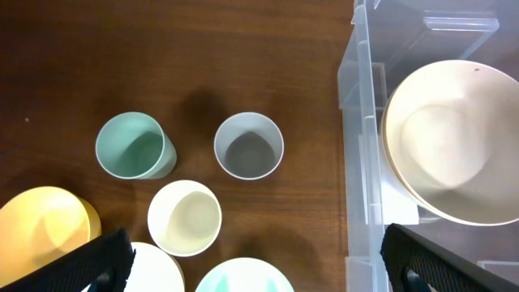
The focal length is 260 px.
Input: What's the fingertip-to-target distance if the target is the white cup at x=249, y=144, in centimeters?
Output: 28.4 centimeters
Input: What's the fingertip-to-target distance if the target is the pale yellow cup at x=49, y=220, in centimeters?
Output: 38.2 centimeters
Input: What's the fingertip-to-target distance if the target is the green cup at x=135, y=153, in centimeters?
Output: 31.8 centimeters
